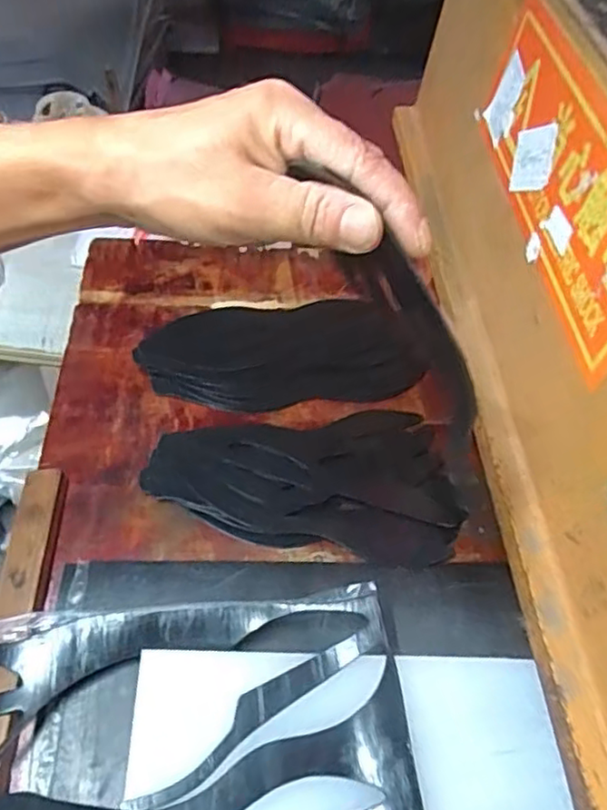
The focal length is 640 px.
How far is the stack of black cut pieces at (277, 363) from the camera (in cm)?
72.3
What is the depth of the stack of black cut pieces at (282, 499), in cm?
62.2
